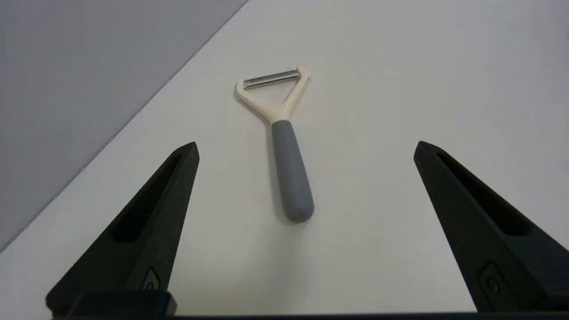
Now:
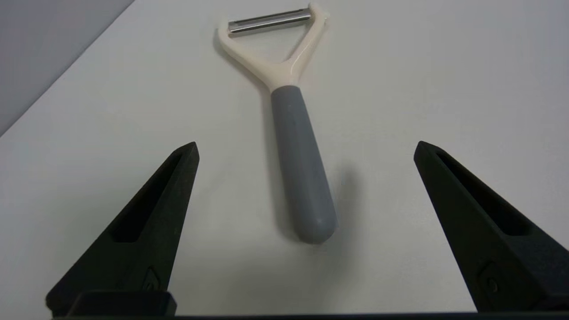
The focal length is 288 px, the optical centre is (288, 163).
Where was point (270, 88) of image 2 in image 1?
[271, 122]
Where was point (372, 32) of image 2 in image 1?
[341, 83]
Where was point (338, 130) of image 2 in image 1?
[317, 149]
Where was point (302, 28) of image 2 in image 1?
[293, 83]
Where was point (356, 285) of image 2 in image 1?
[330, 253]
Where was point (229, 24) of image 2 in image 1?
[244, 81]
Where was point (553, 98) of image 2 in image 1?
[468, 123]
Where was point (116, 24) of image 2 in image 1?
[169, 84]
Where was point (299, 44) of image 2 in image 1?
[291, 93]
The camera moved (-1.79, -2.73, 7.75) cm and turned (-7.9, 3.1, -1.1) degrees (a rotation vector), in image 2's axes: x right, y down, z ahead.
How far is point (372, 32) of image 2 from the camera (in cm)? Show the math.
Same point in image 1: (341, 83)
Lens distortion: small
Without the rotation = (341, 83) rotated by (7.9, -3.1, 1.1) degrees = (329, 40)
Shift in x = 329 - 372 = -43 px
Pixels from centre = 329 - 288 = 41 px
Depth = (focal length · move right - pixels from centre · move ahead) / shift = (288 · (-1.79) - 41 · 7.75) / (-43) = (-515.52 - 317.75) / (-43) = -833.27 / (-43) = 19.4 cm
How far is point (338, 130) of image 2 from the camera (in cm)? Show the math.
Same point in image 1: (317, 149)
Lens distortion: small
Without the rotation = (317, 149) rotated by (7.9, -3.1, 1.1) degrees = (302, 109)
Shift in x = 302 - 338 = -36 px
Pixels from centre = 302 - 288 = 14 px
Depth = (focal length · move right - pixels from centre · move ahead) / shift = (288 · (-1.79) - 14 · 7.75) / (-36) = (-515.52 - 108.5) / (-36) = -624.02 / (-36) = 17.3 cm
